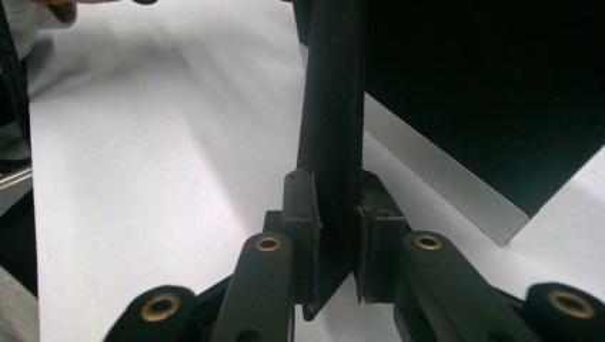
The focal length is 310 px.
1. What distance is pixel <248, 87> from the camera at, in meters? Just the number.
0.216
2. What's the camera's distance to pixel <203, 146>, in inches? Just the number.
7.4
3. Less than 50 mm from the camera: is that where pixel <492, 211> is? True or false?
False
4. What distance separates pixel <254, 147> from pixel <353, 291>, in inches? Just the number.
3.8
